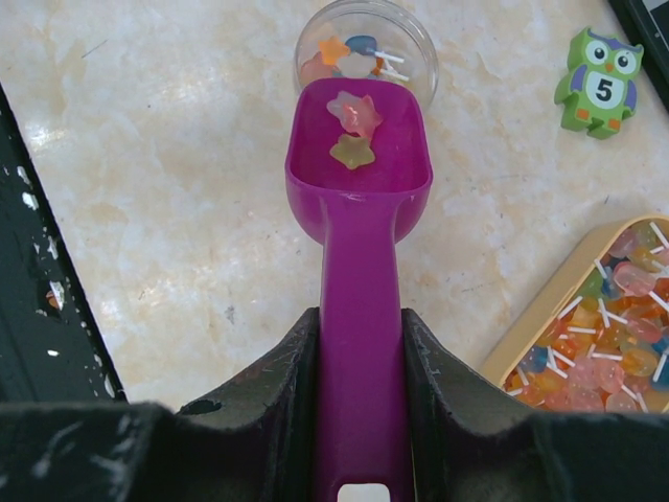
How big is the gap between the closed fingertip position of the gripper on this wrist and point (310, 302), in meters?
0.160

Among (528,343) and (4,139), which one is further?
(4,139)

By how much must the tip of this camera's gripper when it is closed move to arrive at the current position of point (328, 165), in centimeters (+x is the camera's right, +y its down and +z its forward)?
(-1.2, -5.9, 5.3)

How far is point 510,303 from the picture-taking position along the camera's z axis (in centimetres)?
31.2

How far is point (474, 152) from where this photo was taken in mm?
316

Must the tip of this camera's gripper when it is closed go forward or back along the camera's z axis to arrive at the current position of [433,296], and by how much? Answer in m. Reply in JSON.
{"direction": "forward", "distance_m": 0.161}

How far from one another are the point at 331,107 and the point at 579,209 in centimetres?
21.5

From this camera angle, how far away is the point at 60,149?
0.302 m

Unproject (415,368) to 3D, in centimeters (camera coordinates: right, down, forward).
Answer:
(1.7, 2.5, 9.5)

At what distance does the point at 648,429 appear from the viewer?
1.23 inches

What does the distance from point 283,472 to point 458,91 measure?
305 mm

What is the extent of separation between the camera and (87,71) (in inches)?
12.00

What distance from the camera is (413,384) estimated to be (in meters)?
0.098

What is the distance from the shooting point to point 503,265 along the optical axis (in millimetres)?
313

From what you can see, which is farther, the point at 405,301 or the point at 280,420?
the point at 405,301

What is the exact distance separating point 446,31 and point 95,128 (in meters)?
0.246

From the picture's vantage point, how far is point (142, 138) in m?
0.305

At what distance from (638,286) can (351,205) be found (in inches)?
8.72

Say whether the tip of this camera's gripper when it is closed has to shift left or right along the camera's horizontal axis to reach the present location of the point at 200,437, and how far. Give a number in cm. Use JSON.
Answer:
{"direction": "left", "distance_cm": 2.3}

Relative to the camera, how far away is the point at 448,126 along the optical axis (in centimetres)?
31.6

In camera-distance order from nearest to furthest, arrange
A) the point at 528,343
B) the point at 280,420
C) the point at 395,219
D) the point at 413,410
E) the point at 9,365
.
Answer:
the point at 280,420 < the point at 413,410 < the point at 395,219 < the point at 528,343 < the point at 9,365

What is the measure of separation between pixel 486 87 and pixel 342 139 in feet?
0.552

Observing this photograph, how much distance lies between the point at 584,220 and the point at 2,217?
15.33 inches

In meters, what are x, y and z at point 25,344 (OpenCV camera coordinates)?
(-0.188, 0.057, 0.293)

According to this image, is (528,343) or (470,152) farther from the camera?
(470,152)

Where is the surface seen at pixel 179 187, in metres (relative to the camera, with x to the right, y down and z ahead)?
(-0.100, -0.041, 0.305)

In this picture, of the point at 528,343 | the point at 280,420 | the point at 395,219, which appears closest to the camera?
the point at 280,420
